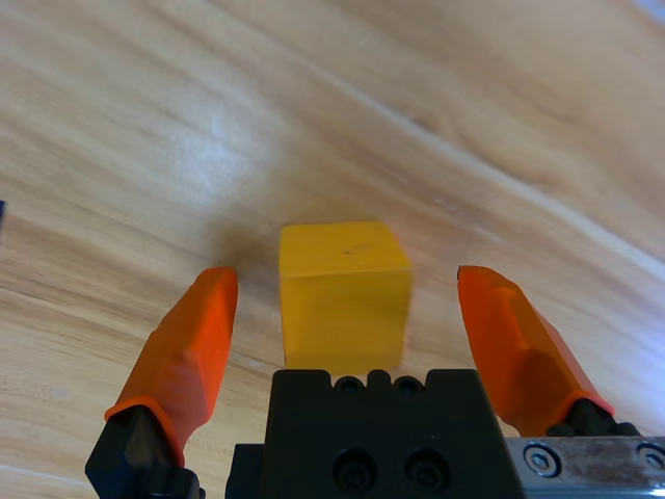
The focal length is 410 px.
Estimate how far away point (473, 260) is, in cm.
16.6
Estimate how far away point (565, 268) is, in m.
0.172
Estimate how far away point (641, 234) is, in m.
0.169
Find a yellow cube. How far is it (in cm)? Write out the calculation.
Location: (345, 272)
Endpoints: (281, 300), (409, 296)
Size in pixels = √((409 − 281)² + (300 − 296)²) = 128 px
Physical size ≈ 3.8 cm
Depth = focal length × physical size ÷ size in pixels = 410 × 3.8 ÷ 128 = 12.2 cm
